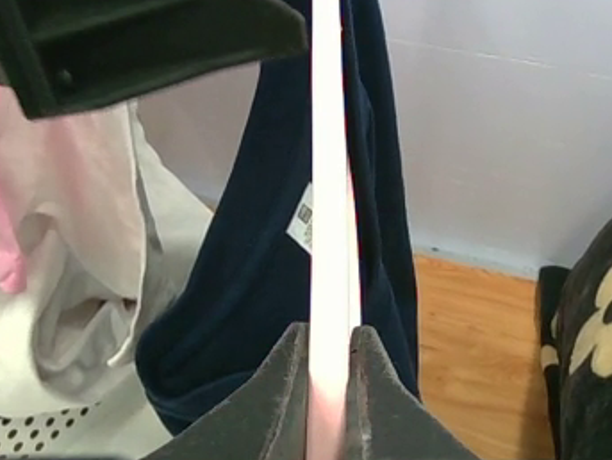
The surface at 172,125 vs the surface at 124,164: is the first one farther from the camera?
Yes.
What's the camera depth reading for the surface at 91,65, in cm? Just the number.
21.1
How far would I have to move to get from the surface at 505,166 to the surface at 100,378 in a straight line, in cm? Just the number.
46.6
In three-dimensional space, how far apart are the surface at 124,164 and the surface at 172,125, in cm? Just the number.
51.8
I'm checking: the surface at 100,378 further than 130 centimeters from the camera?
No.
